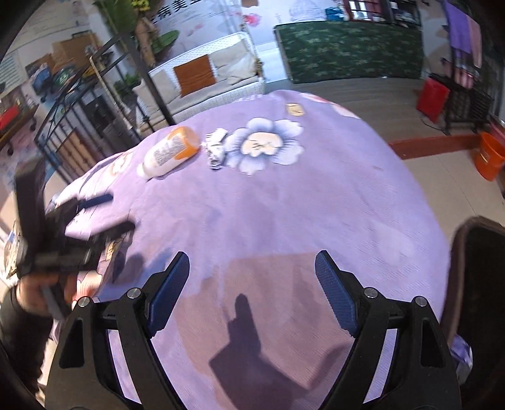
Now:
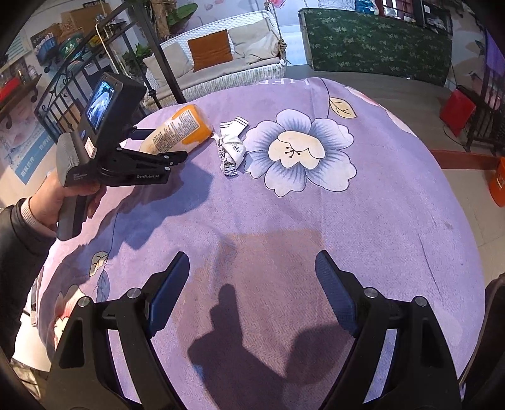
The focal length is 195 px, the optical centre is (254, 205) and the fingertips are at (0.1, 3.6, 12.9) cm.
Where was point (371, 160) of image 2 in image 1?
[315, 140]
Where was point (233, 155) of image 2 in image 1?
[216, 154]
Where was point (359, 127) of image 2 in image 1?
[307, 120]
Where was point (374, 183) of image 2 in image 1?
[317, 154]
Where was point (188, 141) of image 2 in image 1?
[180, 157]
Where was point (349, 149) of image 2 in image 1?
[299, 136]
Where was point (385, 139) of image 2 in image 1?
[327, 124]
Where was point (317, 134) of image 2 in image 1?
[277, 131]
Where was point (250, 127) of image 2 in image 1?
[228, 134]
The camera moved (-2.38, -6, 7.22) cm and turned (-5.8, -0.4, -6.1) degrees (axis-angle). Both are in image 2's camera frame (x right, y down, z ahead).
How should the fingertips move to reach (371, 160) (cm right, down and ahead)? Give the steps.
Same point in image 1: (315, 140)
Lens distortion: too large to triangulate
Depth ≈ 17.6 cm
Right of the camera ≈ 12.4 cm
Down from the camera ≈ -4.7 cm
From the fingertips = (right, down, depth) - fingertips = (12.4, -4.7, 17.6) - (0.1, 3.6, 12.9) = (12.3, -8.3, 4.7) cm
If I closed now, would that point be between the fingertips? no
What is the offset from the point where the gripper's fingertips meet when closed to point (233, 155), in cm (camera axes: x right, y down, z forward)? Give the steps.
Same point in image 1: (216, 154)
Lens distortion: too large to triangulate
Depth ≈ 21.6 cm
Right of the camera = (x - centre x) × depth / focal length = (233 - 254) × 21.6 / 195 = -2.3 cm
Down from the camera = (y - centre y) × depth / focal length = (155 - 205) × 21.6 / 195 = -5.5 cm
From the fingertips = (right, down, depth) - fingertips = (-2.3, -5.5, 21.6) - (0.1, 3.6, 12.9) = (-2.4, -9.1, 8.7) cm
If I closed now, would that point be between the fingertips? no
